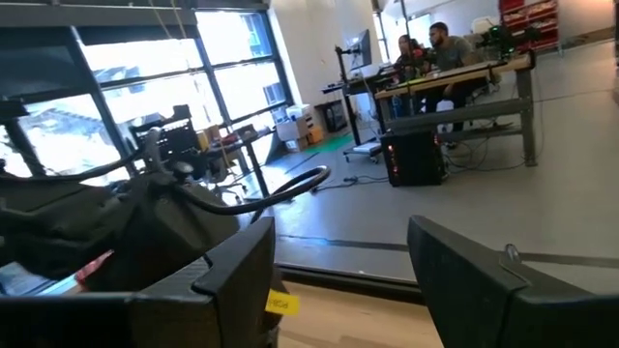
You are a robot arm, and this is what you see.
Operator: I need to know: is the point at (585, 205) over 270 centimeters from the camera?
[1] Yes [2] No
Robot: 2
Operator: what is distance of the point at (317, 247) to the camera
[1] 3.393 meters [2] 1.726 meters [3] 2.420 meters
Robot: 3
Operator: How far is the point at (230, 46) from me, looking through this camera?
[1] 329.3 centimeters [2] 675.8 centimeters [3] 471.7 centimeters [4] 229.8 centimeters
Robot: 3
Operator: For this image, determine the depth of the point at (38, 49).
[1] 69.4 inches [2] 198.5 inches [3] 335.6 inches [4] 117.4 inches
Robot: 4
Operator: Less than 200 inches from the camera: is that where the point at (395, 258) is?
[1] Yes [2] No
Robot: 1
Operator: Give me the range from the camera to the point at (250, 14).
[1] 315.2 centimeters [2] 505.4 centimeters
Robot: 2
